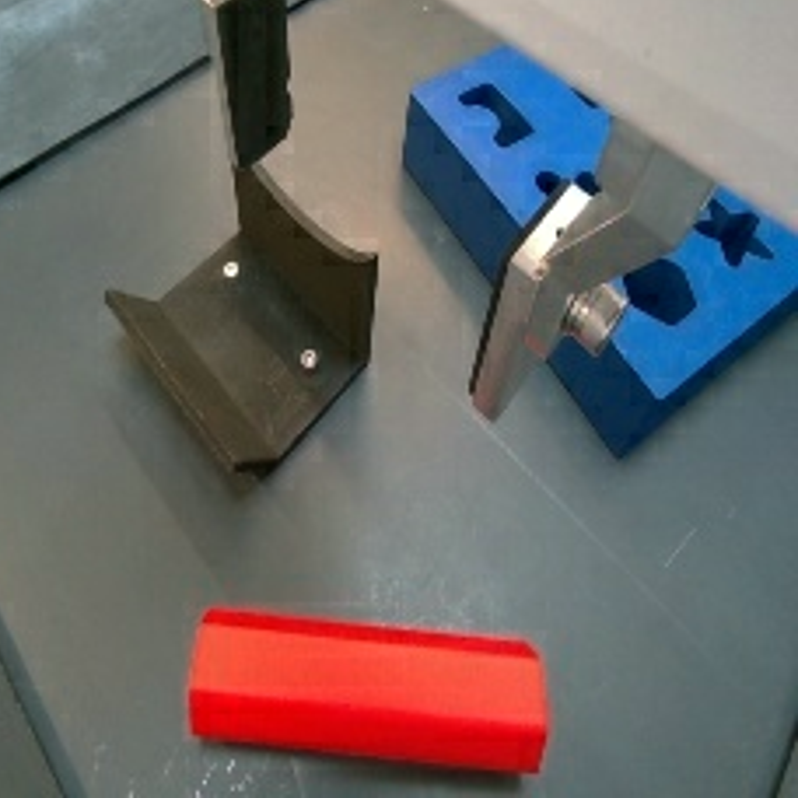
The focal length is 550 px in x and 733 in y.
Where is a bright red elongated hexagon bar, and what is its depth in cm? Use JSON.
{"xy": [369, 684], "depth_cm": 22.9}
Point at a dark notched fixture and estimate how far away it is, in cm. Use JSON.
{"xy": [246, 337], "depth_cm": 34.4}
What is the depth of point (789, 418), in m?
0.336
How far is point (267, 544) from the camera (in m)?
0.293
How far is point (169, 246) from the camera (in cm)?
38.6
